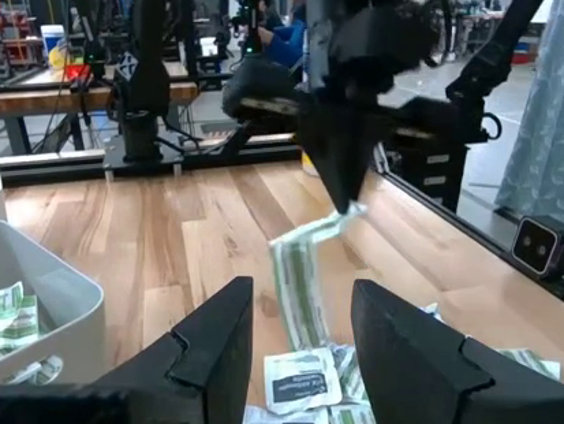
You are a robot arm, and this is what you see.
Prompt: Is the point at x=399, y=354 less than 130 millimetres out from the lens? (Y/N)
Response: Y

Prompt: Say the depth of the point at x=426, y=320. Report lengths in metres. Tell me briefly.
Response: The point at x=426, y=320 has a depth from the camera of 0.081 metres.

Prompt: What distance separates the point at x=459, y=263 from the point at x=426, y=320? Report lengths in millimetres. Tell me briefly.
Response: Measured in 3D, the distance from the point at x=459, y=263 to the point at x=426, y=320 is 372 millimetres.

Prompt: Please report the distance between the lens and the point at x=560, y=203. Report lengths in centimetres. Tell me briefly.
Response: From the lens, the point at x=560, y=203 is about 182.8 centimetres away.

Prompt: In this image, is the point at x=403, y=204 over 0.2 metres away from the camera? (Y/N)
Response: Y

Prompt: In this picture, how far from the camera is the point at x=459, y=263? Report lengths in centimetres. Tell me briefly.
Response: The range from the camera to the point at x=459, y=263 is 42.4 centimetres.

